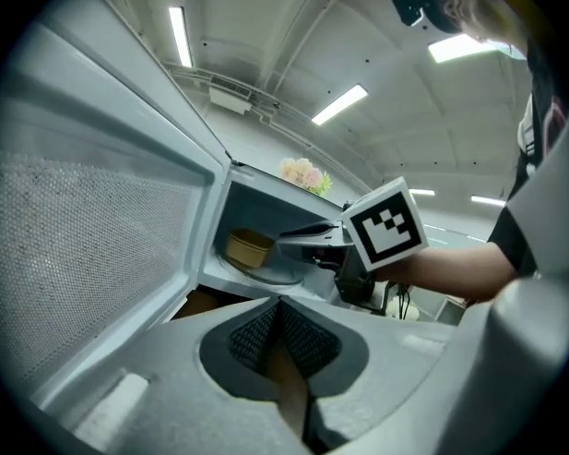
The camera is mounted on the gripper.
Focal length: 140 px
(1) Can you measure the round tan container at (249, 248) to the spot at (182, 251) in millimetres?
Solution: 158 mm
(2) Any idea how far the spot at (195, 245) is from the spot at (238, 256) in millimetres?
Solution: 141 mm
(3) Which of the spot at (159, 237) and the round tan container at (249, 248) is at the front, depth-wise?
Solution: the spot at (159, 237)
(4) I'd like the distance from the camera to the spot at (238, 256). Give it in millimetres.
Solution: 312 mm
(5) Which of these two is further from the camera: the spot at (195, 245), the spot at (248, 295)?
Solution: the spot at (248, 295)
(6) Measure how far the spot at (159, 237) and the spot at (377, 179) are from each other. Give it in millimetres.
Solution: 5213 mm
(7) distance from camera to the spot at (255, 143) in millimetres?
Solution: 3112 mm
